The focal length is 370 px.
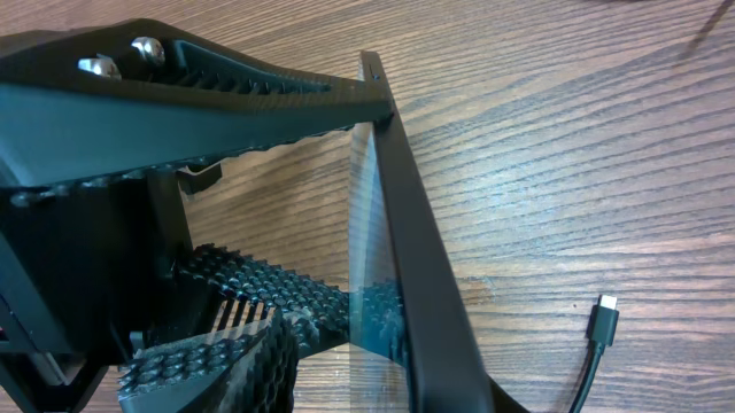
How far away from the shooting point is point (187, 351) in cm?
11.6

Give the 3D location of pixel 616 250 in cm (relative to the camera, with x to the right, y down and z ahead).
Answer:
(14.9, 2.7, 21.8)

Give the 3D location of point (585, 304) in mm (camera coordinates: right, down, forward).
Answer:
(130, 59, 218)

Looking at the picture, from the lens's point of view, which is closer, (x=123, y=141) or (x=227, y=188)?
(x=123, y=141)

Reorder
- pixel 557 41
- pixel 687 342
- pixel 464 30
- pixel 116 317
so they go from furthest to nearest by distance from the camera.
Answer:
pixel 464 30 > pixel 557 41 > pixel 687 342 > pixel 116 317

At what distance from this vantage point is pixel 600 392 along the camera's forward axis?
0.681 feet

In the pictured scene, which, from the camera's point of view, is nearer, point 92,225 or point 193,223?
point 92,225

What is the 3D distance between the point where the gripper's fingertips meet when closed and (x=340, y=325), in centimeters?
3.4

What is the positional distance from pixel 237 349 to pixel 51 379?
5.0cm

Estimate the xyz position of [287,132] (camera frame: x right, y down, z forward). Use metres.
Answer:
(-0.017, -0.016, 0.082)

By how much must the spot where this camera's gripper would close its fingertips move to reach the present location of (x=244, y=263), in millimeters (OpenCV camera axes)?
(-48, -12, 54)

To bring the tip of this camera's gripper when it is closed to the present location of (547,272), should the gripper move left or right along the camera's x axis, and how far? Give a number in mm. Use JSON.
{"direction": "right", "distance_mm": 112}

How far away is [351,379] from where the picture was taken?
9.69 inches

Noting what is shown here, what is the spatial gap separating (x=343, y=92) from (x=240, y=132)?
27 millimetres

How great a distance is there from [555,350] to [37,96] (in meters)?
0.251

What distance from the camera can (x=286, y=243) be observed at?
0.279 meters

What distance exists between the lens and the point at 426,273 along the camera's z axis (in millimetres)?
52

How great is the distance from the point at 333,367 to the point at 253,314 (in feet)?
0.452

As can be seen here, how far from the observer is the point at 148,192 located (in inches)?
4.67

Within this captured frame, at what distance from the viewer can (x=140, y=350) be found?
0.117 meters

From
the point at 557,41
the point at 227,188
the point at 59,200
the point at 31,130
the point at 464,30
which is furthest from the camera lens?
the point at 227,188

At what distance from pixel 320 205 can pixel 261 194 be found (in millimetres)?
52

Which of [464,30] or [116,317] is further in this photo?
[464,30]

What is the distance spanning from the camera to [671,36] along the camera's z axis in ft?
0.761

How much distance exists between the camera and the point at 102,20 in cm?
38.7

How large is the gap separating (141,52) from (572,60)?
255 mm

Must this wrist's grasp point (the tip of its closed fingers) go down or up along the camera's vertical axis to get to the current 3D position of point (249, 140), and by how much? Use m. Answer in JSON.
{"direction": "up", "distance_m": 0.049}
